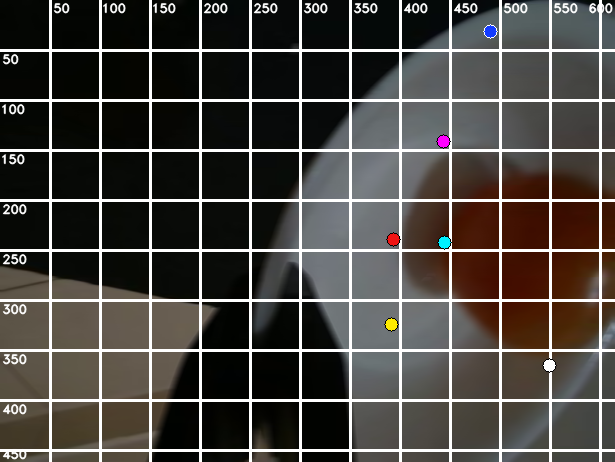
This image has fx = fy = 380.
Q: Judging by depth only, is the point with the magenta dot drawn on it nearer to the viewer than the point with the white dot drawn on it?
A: yes
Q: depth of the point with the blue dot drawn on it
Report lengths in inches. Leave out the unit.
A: 3.5
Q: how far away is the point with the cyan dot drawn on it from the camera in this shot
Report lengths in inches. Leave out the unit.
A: 5.8
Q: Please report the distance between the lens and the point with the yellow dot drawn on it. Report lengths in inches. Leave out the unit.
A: 5.9
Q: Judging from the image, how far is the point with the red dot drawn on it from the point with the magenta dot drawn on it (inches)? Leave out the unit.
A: 1.5
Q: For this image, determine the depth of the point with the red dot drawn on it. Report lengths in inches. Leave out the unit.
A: 5.5
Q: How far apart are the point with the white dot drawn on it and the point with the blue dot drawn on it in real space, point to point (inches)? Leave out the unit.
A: 5.6
